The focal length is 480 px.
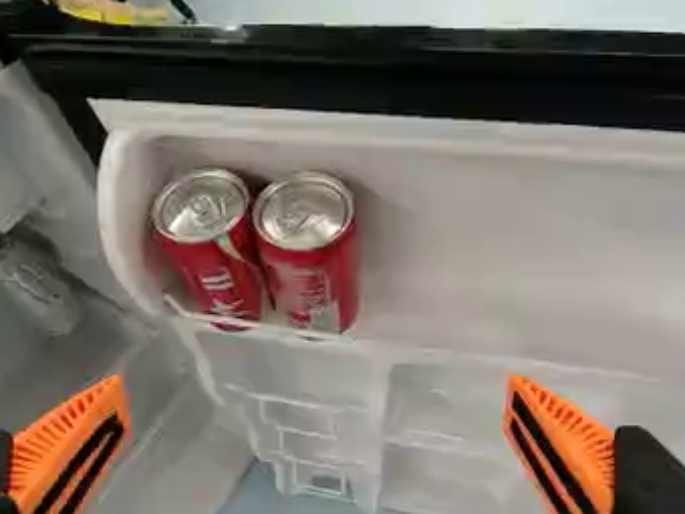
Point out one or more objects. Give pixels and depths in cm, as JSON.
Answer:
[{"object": "door shelf", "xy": [575, 250], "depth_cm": 28.0}, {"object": "soda can", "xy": [309, 259], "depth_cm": 24.6}]

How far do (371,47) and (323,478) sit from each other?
0.735m

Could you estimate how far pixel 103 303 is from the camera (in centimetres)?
62.2

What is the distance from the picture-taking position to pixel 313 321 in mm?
296

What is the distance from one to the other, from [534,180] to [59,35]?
249mm

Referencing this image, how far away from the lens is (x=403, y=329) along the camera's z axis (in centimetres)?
31.7

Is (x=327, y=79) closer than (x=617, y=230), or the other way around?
(x=327, y=79)

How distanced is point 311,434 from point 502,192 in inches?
13.10

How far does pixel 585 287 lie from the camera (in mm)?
298

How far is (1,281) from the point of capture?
0.485 metres

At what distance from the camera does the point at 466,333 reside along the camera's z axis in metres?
0.310

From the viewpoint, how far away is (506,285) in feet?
1.012

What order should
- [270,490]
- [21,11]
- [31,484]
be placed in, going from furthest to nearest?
[270,490] → [21,11] → [31,484]

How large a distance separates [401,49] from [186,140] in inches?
4.96

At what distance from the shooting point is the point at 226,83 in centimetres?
23.4

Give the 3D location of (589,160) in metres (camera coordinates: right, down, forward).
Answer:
(0.110, -0.043, 0.226)

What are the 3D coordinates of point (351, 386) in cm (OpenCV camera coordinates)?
(0.7, 10.2, 37.8)
